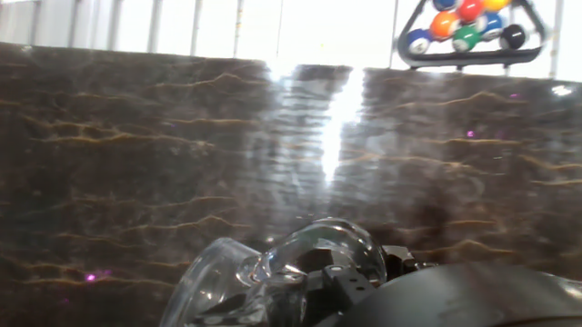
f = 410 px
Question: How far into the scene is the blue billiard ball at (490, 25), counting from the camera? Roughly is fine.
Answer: 39 cm

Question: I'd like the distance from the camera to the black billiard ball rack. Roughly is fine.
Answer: 41 cm

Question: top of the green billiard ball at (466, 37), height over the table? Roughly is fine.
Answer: 2 cm

